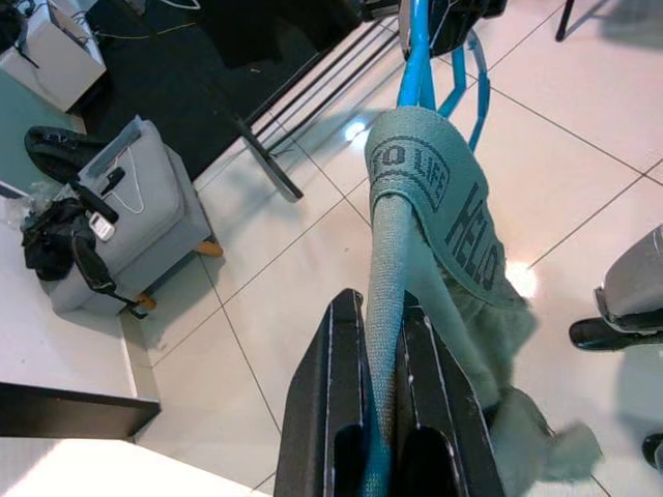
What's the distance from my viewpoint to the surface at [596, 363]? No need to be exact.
As far as I can tell, the surface at [596, 363] is 833 mm from the camera.
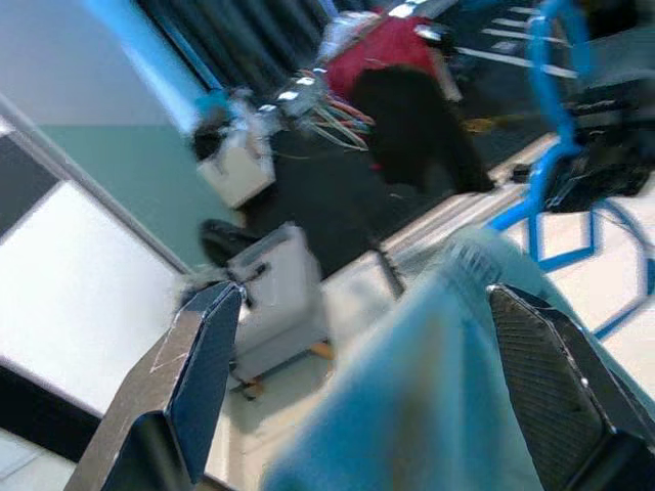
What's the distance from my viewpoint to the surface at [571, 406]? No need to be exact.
As far as I can tell, the surface at [571, 406] is 73 mm from the camera.
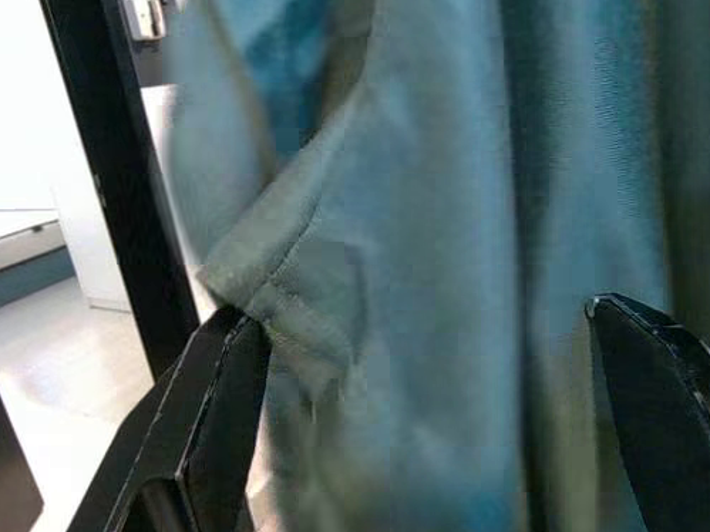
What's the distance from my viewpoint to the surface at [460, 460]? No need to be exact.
As far as I can tell, the surface at [460, 460] is 105 mm from the camera.
